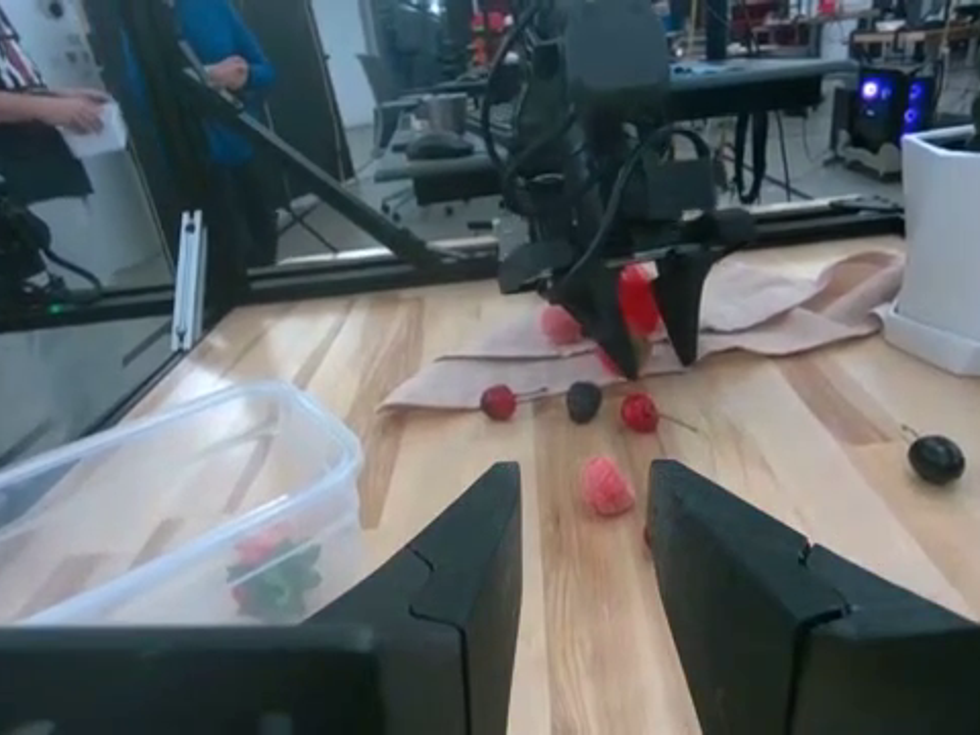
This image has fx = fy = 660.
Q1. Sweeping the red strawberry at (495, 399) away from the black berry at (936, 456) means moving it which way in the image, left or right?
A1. left

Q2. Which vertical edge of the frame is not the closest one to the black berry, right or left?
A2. left

